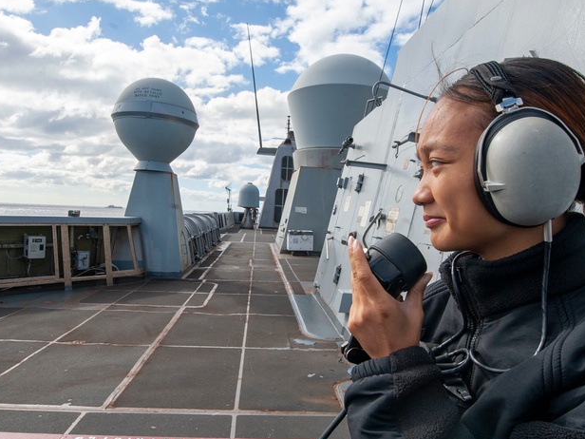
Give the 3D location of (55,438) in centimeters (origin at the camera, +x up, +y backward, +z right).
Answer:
(-151, -298, -162)

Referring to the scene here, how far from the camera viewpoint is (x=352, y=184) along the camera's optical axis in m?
7.49

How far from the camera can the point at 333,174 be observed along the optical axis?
58.4 feet

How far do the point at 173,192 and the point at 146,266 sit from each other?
191 cm

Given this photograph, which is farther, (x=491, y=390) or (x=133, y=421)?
(x=133, y=421)

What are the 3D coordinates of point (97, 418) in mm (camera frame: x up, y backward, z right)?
(-1505, -3261, -1467)

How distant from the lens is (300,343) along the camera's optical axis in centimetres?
535

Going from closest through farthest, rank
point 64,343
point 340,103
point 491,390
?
point 491,390
point 64,343
point 340,103

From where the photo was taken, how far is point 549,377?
66cm

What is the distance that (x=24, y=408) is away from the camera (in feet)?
11.3

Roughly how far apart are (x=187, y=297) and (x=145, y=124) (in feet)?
14.6

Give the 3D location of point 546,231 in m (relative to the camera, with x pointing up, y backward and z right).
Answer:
(-0.02, -0.79, 0.48)

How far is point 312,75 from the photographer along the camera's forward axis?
17.6 m

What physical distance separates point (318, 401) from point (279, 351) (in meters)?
1.36

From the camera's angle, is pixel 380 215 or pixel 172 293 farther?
pixel 172 293

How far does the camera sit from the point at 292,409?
3521 millimetres

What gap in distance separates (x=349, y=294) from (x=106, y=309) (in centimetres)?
411

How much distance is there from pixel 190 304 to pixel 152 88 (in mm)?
5602

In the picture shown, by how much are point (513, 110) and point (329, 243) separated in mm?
7294

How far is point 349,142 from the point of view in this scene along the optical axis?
837cm

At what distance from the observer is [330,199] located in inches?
703

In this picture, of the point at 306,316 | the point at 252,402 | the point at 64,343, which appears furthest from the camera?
the point at 306,316

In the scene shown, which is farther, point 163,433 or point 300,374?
point 300,374
